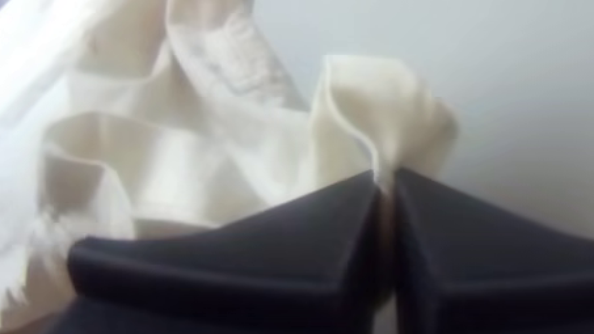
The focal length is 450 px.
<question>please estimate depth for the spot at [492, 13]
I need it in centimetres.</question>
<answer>Depth: 65.8 cm.</answer>
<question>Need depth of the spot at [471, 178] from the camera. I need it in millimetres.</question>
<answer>668 mm.</answer>
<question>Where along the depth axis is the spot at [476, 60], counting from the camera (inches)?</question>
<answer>Estimated at 26.4 in.</answer>
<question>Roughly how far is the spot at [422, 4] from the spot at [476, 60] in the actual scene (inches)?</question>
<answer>It's about 6.0 in.</answer>
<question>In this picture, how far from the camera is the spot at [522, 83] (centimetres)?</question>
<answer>Looks like 62.4 cm.</answer>
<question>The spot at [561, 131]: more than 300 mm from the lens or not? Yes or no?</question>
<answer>Yes.</answer>
